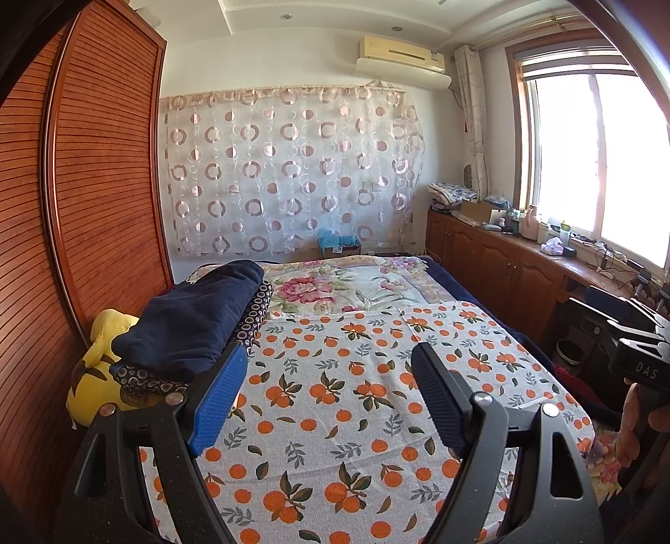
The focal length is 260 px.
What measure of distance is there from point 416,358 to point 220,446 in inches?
10.55

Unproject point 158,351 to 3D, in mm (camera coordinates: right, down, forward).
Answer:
(-221, 90, 276)

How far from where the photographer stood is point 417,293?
118.8cm

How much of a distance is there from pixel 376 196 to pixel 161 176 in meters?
1.860

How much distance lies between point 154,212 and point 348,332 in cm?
112.6

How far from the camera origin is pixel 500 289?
1.427 m

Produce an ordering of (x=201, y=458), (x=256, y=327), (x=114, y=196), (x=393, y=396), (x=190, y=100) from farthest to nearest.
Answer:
(x=190, y=100)
(x=114, y=196)
(x=256, y=327)
(x=393, y=396)
(x=201, y=458)

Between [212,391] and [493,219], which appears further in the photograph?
[493,219]

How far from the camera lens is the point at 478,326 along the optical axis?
1.555 ft

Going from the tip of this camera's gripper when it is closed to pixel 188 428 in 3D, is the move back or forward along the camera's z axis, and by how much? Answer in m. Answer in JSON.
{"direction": "back", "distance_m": 0.068}

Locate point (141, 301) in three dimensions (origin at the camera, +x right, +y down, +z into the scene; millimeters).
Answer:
(-811, 82, 907)

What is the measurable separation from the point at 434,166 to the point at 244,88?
5.869 feet

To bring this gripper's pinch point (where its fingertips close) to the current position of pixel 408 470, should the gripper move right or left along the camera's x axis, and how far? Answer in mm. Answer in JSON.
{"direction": "right", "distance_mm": 88}

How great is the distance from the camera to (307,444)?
0.258 meters

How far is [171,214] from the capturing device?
1869 millimetres

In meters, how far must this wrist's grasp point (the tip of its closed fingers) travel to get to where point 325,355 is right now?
0.295

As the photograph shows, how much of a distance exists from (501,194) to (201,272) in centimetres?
229.2

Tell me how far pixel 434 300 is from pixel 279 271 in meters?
0.821

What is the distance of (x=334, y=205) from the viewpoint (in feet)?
6.905

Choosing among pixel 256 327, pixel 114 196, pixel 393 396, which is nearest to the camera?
pixel 393 396

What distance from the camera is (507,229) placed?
1.532 m

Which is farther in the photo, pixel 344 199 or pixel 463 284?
pixel 344 199

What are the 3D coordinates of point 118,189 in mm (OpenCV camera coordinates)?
(-805, -353, 696)

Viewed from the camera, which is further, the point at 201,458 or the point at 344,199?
the point at 344,199

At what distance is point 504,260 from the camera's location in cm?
137.7

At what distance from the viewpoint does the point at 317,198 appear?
81.10 inches

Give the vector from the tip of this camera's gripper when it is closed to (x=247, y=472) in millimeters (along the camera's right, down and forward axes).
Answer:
(-88, 171, 83)
